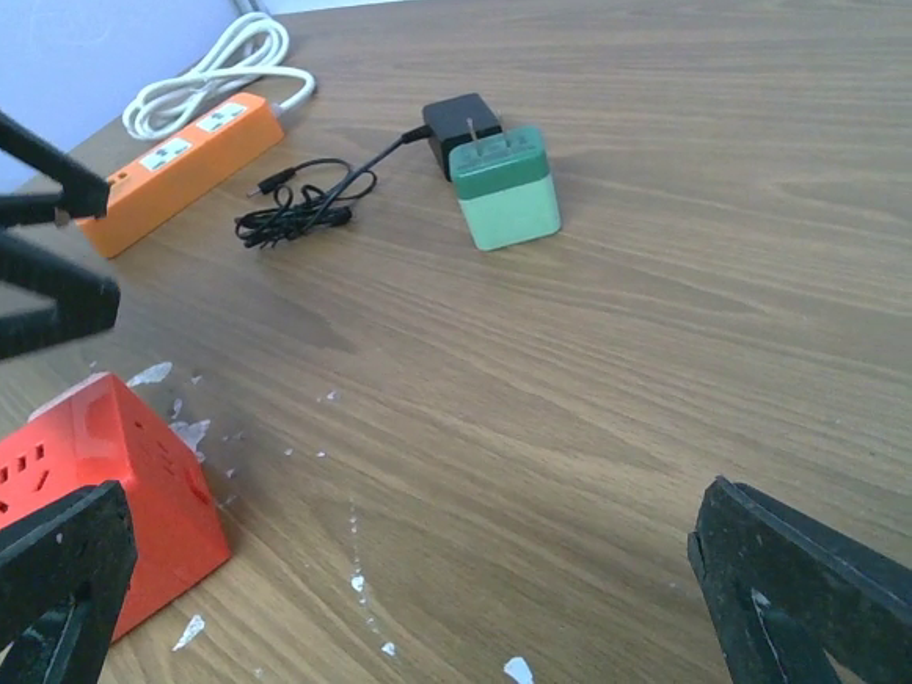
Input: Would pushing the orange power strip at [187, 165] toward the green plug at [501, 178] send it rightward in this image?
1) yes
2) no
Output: 1
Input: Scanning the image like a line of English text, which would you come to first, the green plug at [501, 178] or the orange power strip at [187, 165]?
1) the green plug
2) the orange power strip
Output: 2
